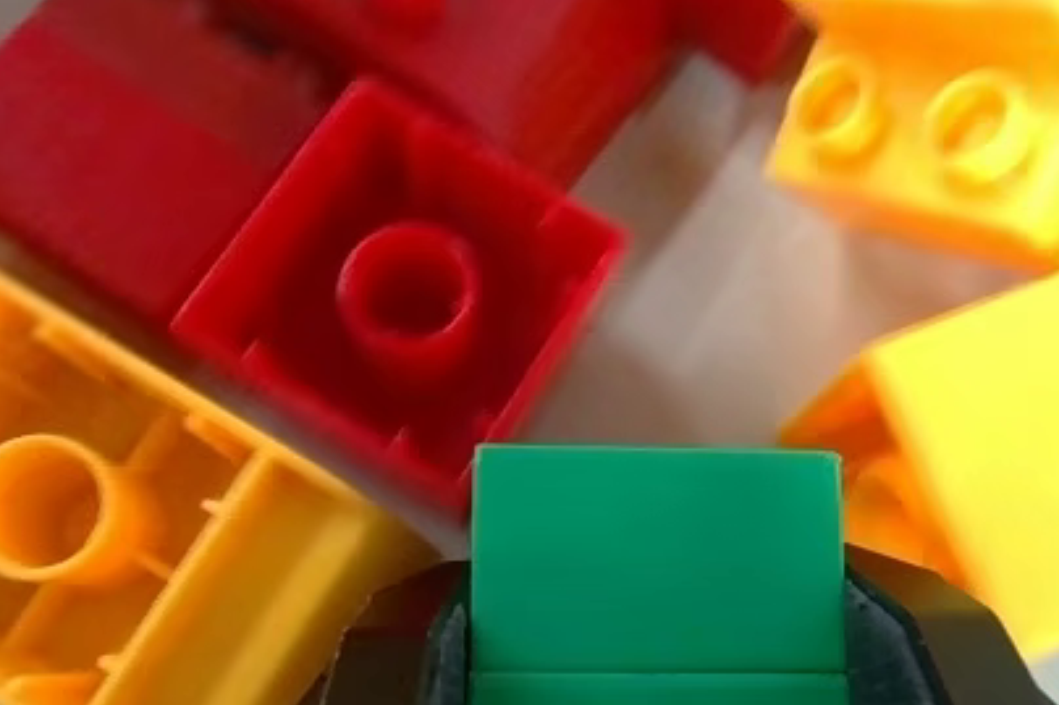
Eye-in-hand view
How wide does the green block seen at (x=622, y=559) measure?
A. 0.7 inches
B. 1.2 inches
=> A
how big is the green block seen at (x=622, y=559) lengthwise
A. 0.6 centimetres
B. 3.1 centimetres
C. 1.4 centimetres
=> B
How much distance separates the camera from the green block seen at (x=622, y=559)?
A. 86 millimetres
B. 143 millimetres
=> A
